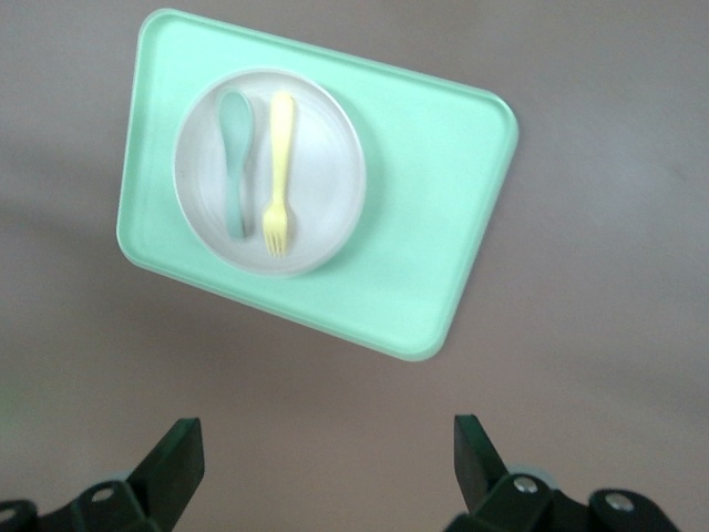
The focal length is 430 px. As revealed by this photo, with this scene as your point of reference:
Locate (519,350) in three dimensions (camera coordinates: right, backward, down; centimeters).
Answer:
(16.3, -43.0, 8.4)

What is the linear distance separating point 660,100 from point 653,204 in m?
0.087

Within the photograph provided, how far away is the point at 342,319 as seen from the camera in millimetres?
458

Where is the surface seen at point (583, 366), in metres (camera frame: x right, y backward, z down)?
(0.224, -0.421, 0.097)

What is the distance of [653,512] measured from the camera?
0.303 feet

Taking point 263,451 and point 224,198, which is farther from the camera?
point 263,451

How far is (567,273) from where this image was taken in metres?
0.404

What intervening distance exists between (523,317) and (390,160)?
0.202 metres

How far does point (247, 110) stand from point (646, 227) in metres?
0.385

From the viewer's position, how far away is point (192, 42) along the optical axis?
1.390 feet

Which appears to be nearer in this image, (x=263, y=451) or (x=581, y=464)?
(x=581, y=464)

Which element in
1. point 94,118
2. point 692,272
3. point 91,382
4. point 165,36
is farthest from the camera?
point 91,382

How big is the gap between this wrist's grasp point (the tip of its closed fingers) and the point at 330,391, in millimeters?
331

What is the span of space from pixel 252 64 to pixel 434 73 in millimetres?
177

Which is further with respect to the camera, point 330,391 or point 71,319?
point 71,319

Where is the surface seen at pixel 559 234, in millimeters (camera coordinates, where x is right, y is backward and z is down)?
(189, -398, -31)

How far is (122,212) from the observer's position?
470 millimetres

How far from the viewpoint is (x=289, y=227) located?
17.46 inches

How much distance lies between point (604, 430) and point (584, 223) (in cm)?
21.4

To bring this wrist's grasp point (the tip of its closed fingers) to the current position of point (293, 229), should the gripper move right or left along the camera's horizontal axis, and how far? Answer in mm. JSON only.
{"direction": "left", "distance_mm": 56}

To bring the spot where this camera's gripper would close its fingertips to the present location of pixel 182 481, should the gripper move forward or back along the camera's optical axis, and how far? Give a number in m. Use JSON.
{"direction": "back", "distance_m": 0.032}

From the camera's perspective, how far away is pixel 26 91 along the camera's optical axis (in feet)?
1.551

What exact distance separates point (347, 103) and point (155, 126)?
0.683 ft

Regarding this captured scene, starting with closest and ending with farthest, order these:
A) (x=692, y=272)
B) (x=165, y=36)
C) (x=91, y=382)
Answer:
(x=692, y=272), (x=165, y=36), (x=91, y=382)

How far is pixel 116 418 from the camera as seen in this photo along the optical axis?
0.557m

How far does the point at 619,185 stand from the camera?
1.242 feet

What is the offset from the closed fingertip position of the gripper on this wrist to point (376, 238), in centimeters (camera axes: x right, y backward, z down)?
(3.0, -26.7, -8.9)
